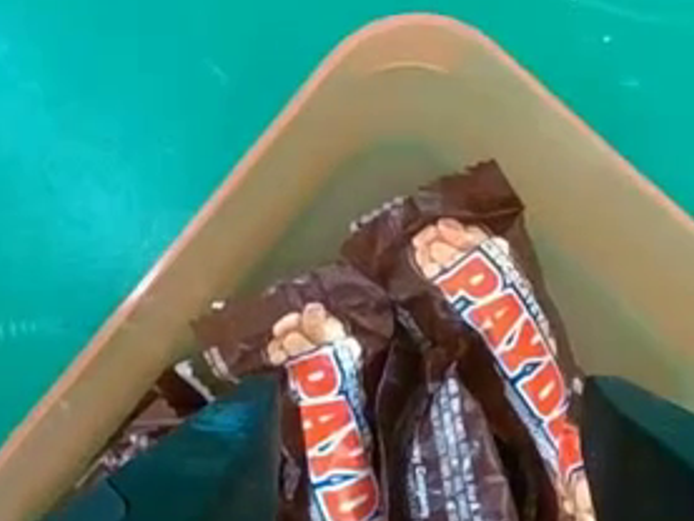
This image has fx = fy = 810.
i need the depth for the surface at x=477, y=514
=> approximately 6.0 in
Of the two, the surface at x=224, y=414 and the surface at x=131, y=234, which one is farther back?
=> the surface at x=131, y=234
If you measured straight from the surface at x=83, y=53 to the surface at x=477, y=514 with a ruler, what would you get?
=> approximately 5.6 in
How far off is the surface at x=675, y=78 from whoever took this picture?
=> approximately 8.0 in
camera to the surface at x=216, y=159 distance pls
=> approximately 8.0 in
Between the surface at x=224, y=414 and the surface at x=675, y=78, how far is it?
=> approximately 6.3 in
What's the length of the vector from the surface at x=216, y=159 to the surface at x=266, y=264?
=> approximately 1.1 in
